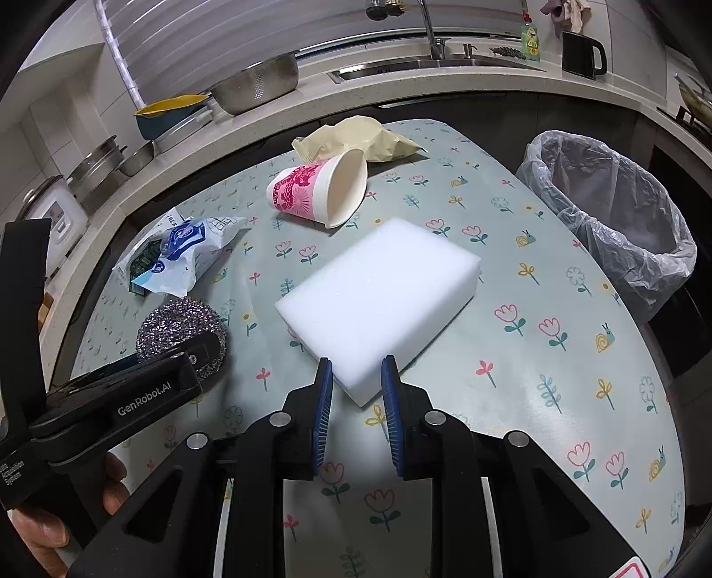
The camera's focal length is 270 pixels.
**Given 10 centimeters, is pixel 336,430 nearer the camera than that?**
no

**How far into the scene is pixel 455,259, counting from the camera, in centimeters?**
14.2 centimeters

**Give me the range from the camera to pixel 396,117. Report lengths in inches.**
17.4 inches

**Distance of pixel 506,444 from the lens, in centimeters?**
6.1 centimeters

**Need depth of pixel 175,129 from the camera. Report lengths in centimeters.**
60.6 centimeters

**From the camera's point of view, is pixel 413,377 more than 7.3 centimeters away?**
yes

